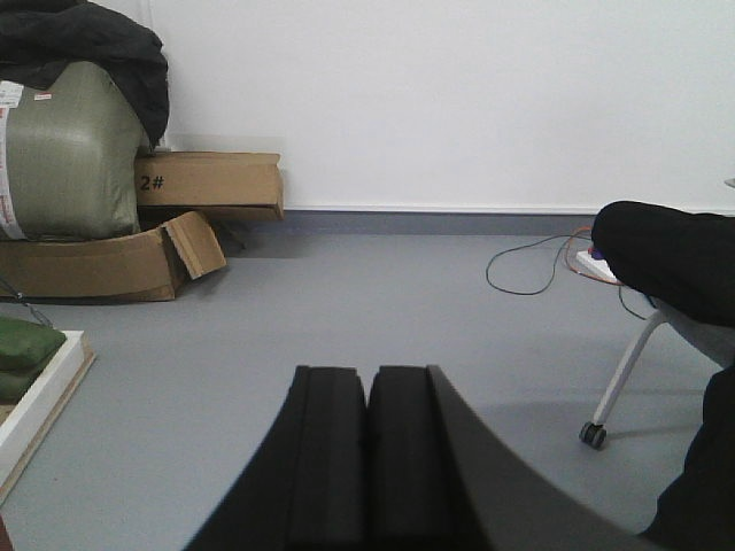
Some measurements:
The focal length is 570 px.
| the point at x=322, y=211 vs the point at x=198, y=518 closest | The point at x=198, y=518. |
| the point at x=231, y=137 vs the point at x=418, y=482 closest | The point at x=418, y=482. |
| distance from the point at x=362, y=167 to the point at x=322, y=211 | 0.25 metres. |
